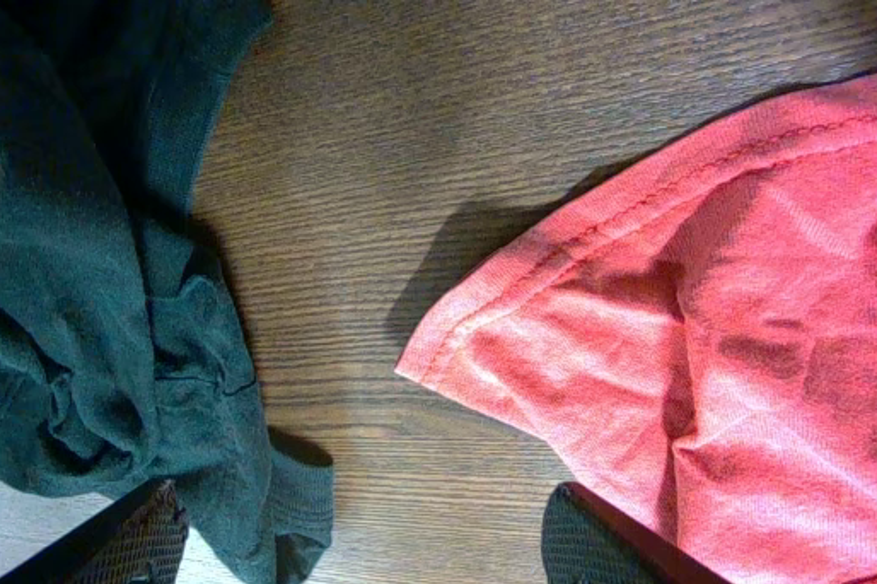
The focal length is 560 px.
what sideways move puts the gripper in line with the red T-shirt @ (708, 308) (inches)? Right 3.2 inches.
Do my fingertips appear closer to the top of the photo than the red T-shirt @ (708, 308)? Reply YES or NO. NO.
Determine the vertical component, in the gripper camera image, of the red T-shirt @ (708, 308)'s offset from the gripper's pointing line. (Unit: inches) Up 0.7 inches.
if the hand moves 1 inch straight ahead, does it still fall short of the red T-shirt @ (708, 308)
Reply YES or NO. YES.
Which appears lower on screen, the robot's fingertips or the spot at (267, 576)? The spot at (267, 576).
